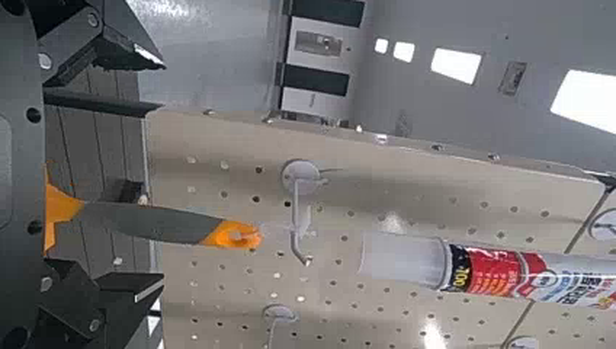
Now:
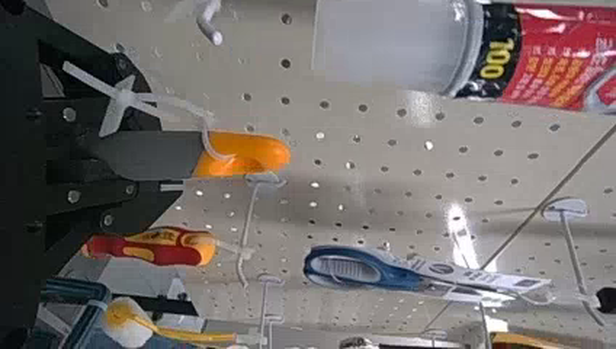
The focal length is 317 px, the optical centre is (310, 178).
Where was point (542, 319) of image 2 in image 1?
out of view
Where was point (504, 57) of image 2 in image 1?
[464, 277]
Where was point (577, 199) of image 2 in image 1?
[530, 338]
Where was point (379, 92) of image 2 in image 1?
hidden
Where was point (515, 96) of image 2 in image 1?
[473, 292]
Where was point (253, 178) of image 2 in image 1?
[271, 313]
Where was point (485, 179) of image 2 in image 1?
[459, 320]
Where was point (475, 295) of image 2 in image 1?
out of view
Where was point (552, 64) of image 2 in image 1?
[490, 281]
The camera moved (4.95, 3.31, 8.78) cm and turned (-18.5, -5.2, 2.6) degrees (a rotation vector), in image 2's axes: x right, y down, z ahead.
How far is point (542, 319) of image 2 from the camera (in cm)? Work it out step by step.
Match in image 1: out of view, so can't triangulate
Depth ≈ 47.1 cm
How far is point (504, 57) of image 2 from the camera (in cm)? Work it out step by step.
Match in image 1: (464, 277)
Lens distortion: small
With the camera's turn undone = (464, 277) rotated by (18.5, 5.2, -2.6) degrees = (496, 166)
Parallax in y = 166 − 57 = 109 px
Pixels from centre = 166 − 178 = -12 px
Depth = (focal length × move down − pixels from centre × move ahead) / parallax = (317 × 3.31 − (-12) × 8.78) / 109 = (1049.27 − (-105.36)) / 109 = 1154.63 / 109 = 10.6 cm
